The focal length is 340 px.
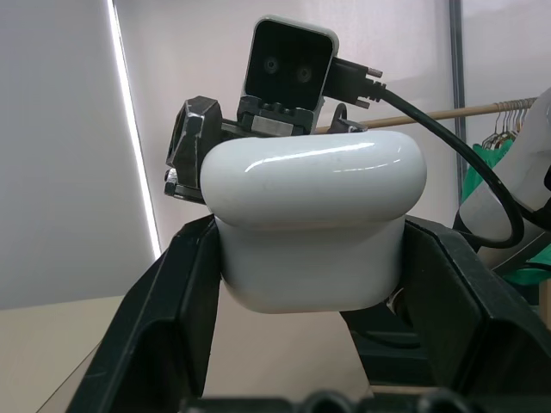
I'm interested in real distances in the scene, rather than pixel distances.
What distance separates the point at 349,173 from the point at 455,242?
1.14 inches

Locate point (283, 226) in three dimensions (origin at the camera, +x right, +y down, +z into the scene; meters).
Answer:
(0.002, 0.004, 0.079)

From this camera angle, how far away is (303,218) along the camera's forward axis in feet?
0.250

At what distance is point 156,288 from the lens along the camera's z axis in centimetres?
6.6

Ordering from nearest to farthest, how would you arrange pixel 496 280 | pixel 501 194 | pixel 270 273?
pixel 496 280 < pixel 270 273 < pixel 501 194

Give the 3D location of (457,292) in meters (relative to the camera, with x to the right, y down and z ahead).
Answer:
(0.035, 0.017, 0.065)

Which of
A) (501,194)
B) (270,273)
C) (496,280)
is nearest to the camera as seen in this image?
(496,280)

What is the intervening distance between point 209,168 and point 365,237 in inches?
1.65

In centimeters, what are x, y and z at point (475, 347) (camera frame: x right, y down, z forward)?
(3.7, 2.6, 6.1)

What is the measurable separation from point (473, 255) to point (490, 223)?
23.4 cm

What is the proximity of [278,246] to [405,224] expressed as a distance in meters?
0.034

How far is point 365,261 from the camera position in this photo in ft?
0.287

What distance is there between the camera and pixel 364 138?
0.253 ft

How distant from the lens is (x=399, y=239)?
88mm

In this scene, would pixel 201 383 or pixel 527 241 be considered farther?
pixel 527 241

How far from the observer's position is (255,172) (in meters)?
0.073

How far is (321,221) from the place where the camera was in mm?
77

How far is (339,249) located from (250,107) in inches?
4.36

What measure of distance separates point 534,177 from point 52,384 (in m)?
0.567

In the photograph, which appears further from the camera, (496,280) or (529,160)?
(529,160)

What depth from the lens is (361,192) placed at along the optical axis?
0.240 ft

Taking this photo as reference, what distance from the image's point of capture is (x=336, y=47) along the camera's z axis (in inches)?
6.63
